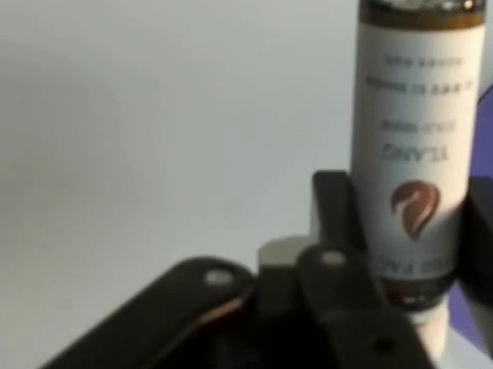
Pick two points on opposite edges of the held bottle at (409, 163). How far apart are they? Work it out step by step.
Real size ~ 2.3 cm
Edges: (351, 159), (470, 168)
Size in pixels = sqrt((470 - 351)**2 + (168 - 159)**2) = 119 px
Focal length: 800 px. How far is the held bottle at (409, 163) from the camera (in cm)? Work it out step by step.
Depth = focal length * real size / size in pixels = 800 * 2.3 / 119 = 15.5 cm
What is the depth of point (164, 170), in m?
0.333
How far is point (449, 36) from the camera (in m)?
0.140
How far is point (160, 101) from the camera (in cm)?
32.5
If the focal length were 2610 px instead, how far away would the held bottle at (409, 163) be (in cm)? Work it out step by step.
Depth = focal length * real size / size in pixels = 2610 * 2.3 / 119 = 50.4 cm
